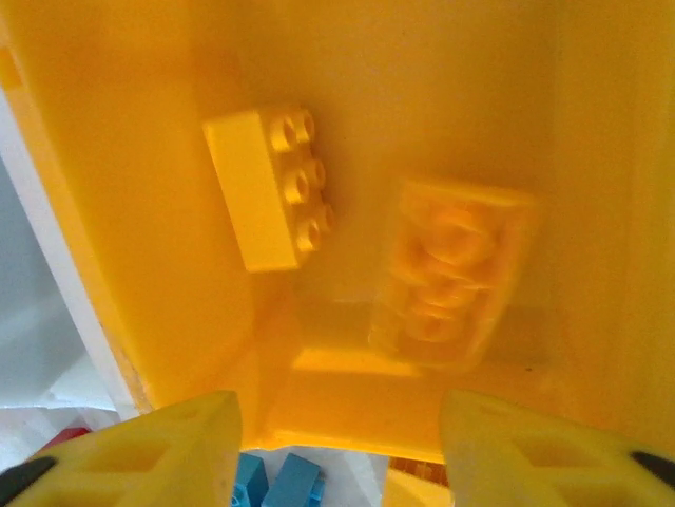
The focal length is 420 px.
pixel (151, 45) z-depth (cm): 10
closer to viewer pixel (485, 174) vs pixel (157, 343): pixel (157, 343)
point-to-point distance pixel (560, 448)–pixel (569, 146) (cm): 8
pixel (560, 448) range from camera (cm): 7
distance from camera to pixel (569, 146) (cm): 11
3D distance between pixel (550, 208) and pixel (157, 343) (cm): 12
